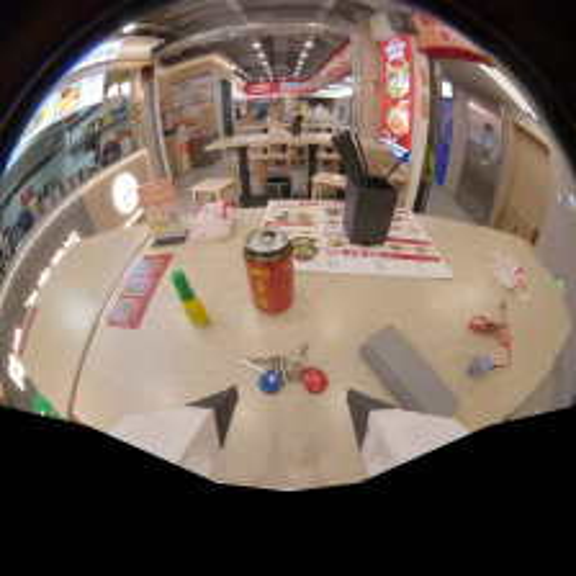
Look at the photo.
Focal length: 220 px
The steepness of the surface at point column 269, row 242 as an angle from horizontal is 4°.
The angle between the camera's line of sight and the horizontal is 47°.
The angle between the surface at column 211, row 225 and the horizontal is 77°.
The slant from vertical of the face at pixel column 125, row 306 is 90°.
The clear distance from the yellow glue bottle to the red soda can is 66 millimeters.
